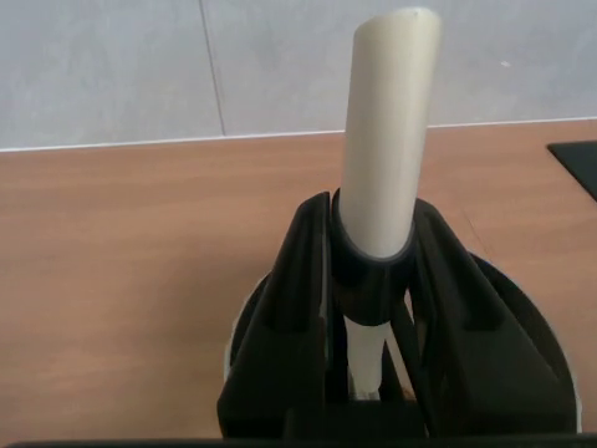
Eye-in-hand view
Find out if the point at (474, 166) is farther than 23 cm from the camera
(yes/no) yes
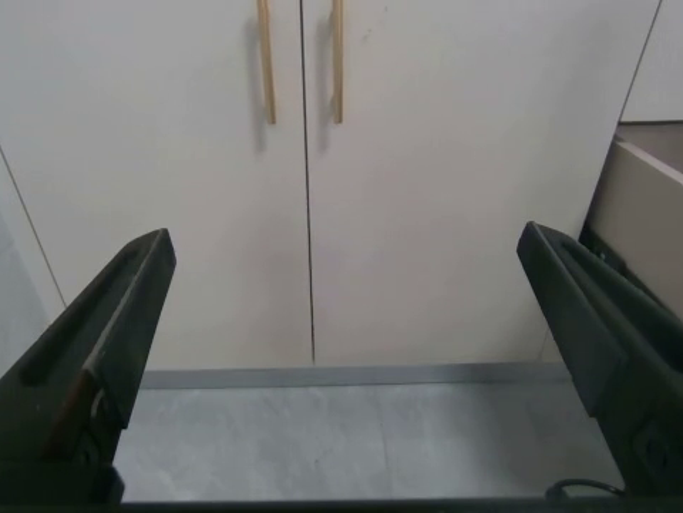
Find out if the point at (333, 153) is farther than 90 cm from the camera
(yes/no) no
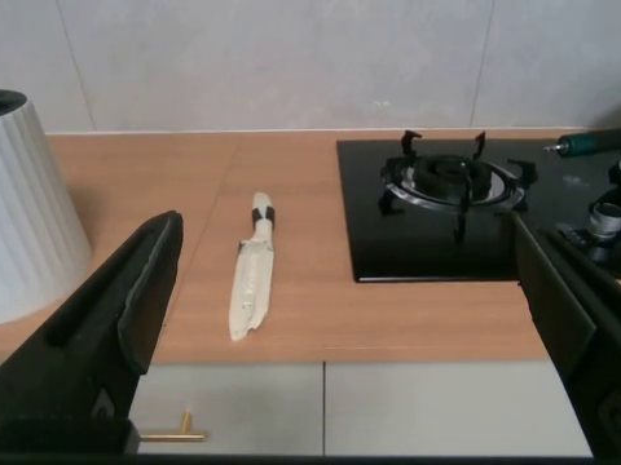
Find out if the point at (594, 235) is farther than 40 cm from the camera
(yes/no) yes
